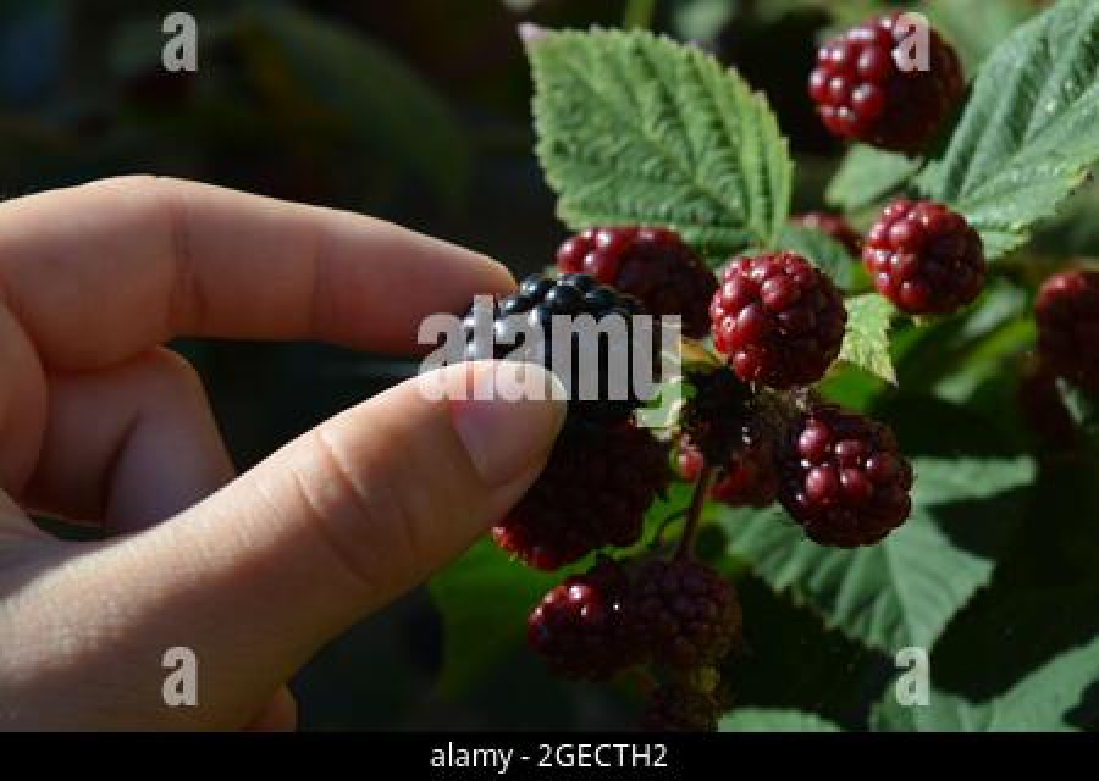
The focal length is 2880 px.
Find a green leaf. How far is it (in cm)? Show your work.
Pixel: (899, 562)
Edges: (772, 586), (1017, 503)
Apparent span = sqrt((1017 - 772)^2 + (586 - 503)^2) = 259 px
True span ≈ 3.3 cm
Depth = focal length * true span / apparent span = 2880 * 3.3 / 259 = 36.7 cm
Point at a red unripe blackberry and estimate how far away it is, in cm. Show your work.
Pixel: (587, 496)
Edges: (514, 552), (655, 440)
Apparent span = sqrt((655 - 514)^2 + (552 - 440)^2) = 180 px
True span ≈ 2.1 cm
Depth = focal length * true span / apparent span = 2880 * 2.1 / 180 = 33.6 cm
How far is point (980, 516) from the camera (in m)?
0.37
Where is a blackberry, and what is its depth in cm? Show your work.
Pixel: (543, 347)
Edges: (472, 311), (655, 372)
Apparent span = sqrt((655 - 472)^2 + (372 - 311)^2) = 193 px
True span ≈ 2.2 cm
Depth = focal length * true span / apparent span = 2880 * 2.2 / 193 = 32.8 cm
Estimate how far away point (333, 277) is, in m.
0.40
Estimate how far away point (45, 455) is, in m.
0.39
